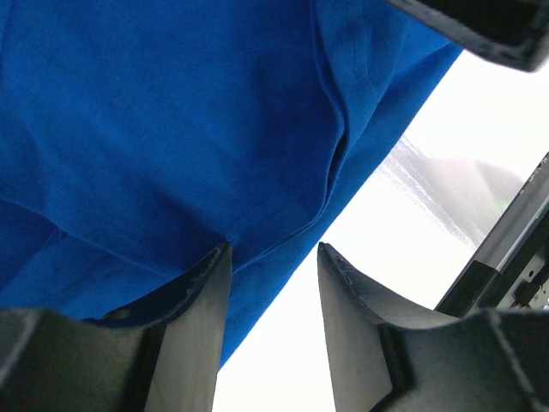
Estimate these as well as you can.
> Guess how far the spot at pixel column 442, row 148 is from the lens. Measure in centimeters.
19.7 cm from the camera.
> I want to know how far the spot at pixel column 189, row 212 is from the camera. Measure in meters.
0.131 m, roughly.
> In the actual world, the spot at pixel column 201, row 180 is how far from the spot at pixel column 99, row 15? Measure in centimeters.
It comes to 6.0 cm.
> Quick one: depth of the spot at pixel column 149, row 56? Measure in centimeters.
Around 10.9 cm.
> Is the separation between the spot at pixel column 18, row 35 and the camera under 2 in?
No
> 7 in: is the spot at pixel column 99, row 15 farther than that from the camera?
No
